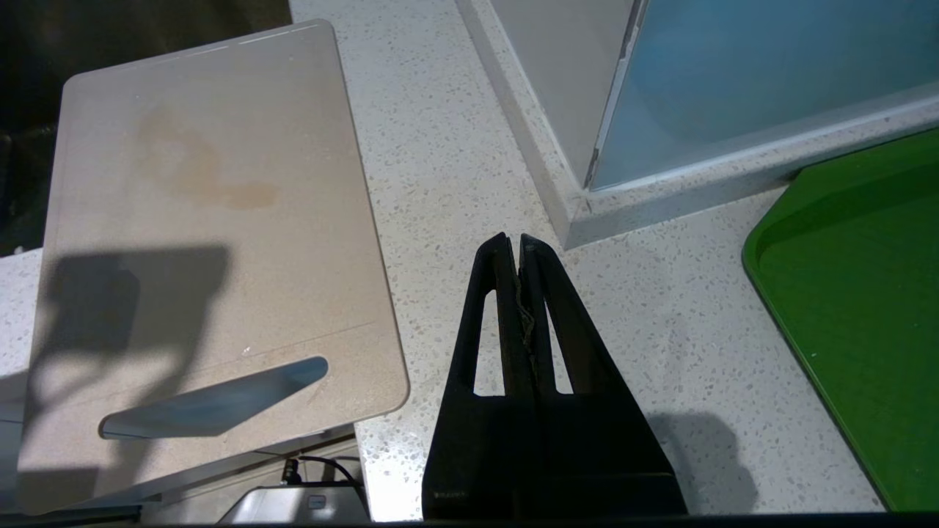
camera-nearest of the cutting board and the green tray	the green tray
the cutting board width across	0.273 metres
